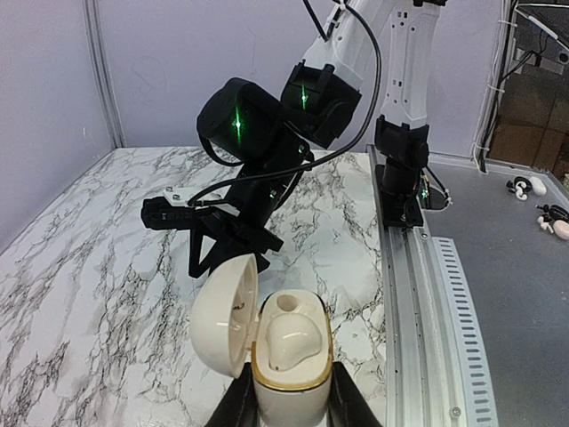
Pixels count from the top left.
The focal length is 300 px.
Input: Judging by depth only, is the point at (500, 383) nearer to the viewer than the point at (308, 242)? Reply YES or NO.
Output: YES.
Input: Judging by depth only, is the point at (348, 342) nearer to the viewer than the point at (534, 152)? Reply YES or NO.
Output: YES.
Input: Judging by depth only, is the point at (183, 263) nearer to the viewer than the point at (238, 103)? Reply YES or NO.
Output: NO.
